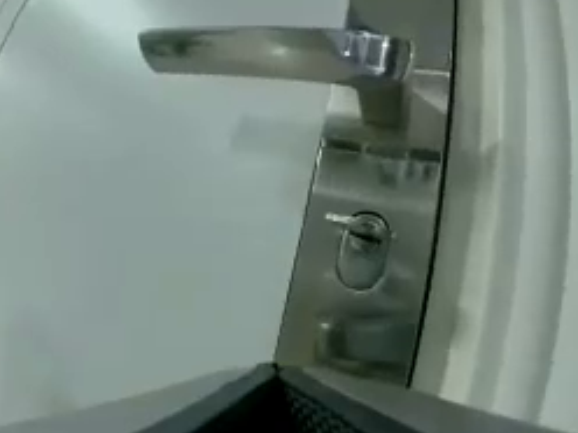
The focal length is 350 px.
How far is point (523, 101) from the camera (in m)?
0.151
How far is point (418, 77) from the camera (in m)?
0.189
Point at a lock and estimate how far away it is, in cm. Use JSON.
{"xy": [364, 233], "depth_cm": 17.7}
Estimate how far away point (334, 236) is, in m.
0.182
